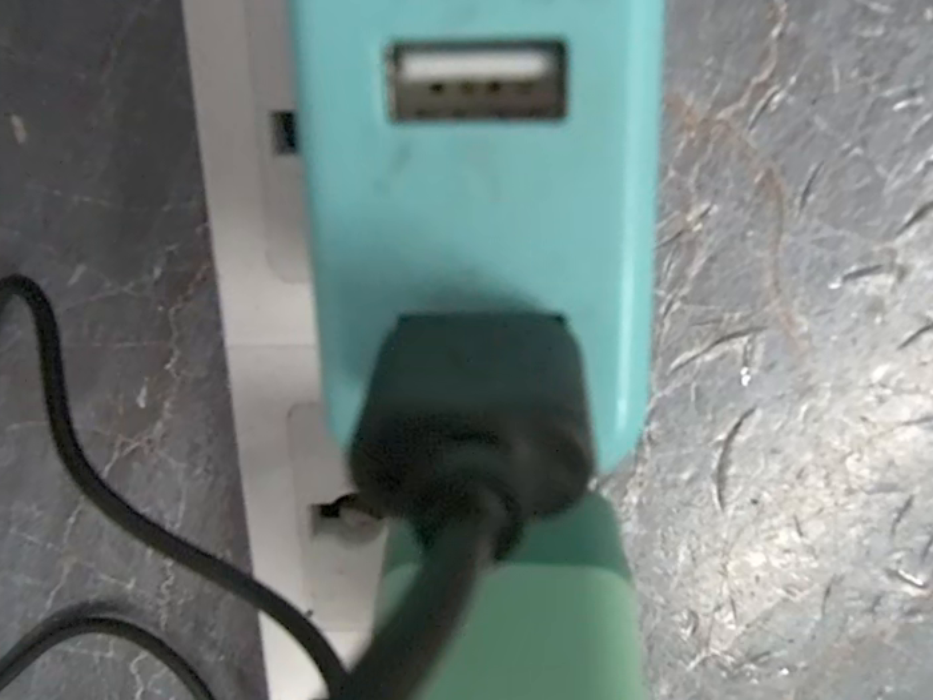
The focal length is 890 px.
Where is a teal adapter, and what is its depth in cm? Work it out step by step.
Pixel: (475, 8)
Edges: (306, 180), (656, 180)
Size in pixels = 656 − 306 = 350 px
True size ≈ 2.9 cm
Distance from the camera = focal length × true size ÷ size in pixels = 890 × 2.9 ÷ 350 = 7.4 cm
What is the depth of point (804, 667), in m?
0.168
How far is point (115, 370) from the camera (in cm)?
14.8
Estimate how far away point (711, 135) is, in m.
0.134
